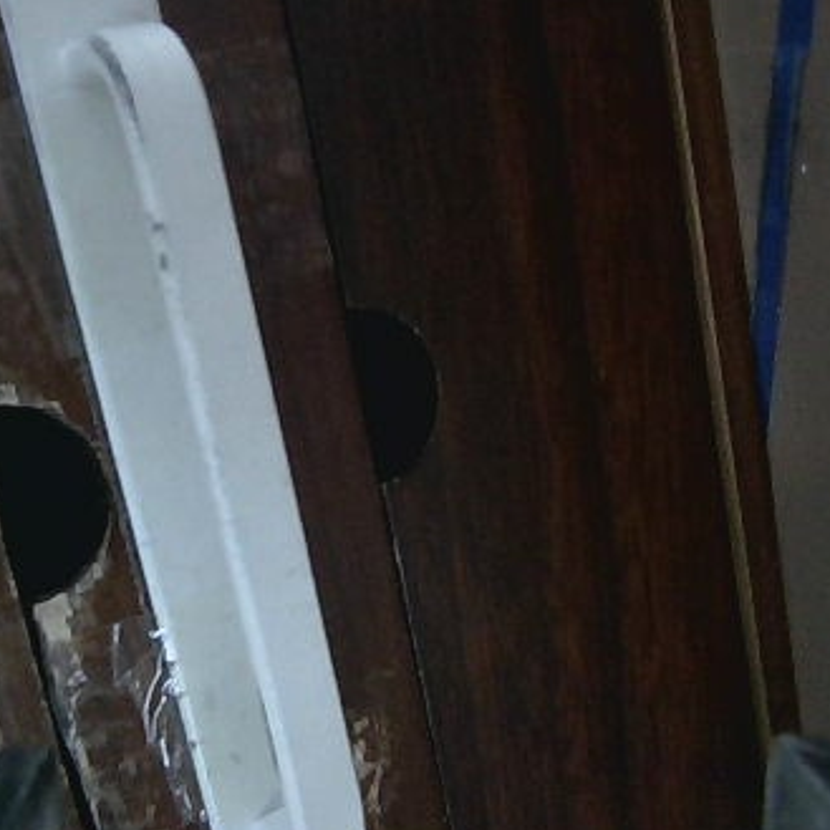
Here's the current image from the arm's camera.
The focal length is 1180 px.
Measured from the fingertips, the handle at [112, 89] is 114 mm away.
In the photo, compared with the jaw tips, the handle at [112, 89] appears higher.
